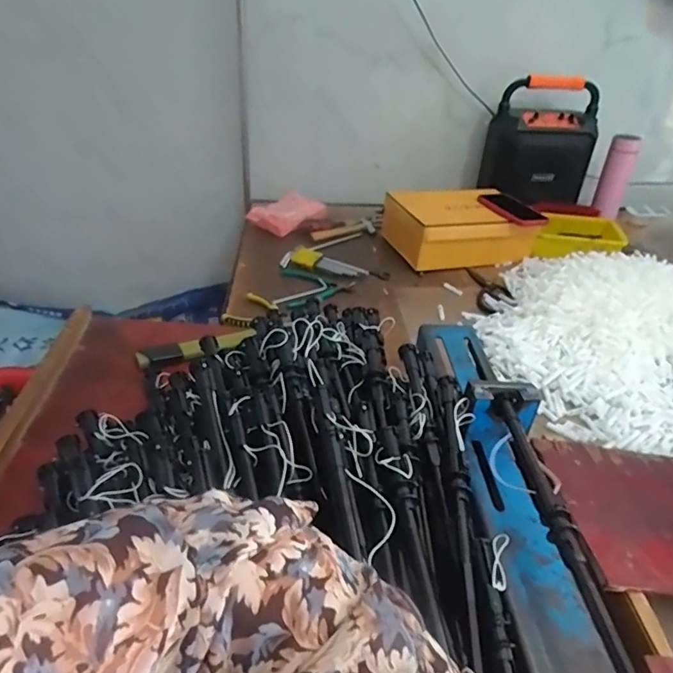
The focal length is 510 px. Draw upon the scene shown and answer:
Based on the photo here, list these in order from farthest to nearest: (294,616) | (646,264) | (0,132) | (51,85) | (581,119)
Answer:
1. (581,119)
2. (646,264)
3. (0,132)
4. (51,85)
5. (294,616)

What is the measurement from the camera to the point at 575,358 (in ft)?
2.523

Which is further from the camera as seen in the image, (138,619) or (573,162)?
(573,162)

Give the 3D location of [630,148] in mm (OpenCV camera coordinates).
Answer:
(691, -443, 1192)

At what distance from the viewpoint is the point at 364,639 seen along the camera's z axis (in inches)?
9.68

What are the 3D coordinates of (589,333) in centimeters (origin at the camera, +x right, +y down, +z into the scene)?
(40.2, -0.5, 81.2)

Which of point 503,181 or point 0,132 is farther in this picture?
point 503,181

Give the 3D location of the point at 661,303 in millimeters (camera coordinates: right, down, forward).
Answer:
(581, -60, 912)

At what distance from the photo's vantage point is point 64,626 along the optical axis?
19.0 centimetres

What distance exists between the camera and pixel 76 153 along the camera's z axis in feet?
1.299

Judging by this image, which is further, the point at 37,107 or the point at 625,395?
the point at 625,395

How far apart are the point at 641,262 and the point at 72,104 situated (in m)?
1.046

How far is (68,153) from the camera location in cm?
39.2

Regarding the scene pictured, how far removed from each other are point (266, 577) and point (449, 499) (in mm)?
255

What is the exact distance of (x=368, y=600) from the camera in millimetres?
256

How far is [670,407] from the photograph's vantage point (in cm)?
72.0

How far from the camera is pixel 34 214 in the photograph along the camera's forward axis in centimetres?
46.5

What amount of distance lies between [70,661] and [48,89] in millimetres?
285

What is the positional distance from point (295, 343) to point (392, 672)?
38.4 cm

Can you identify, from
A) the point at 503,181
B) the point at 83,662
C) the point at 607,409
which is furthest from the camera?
the point at 503,181

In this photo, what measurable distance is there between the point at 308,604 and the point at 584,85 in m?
1.213

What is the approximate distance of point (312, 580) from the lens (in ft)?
0.849

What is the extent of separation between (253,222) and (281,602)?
3.044ft
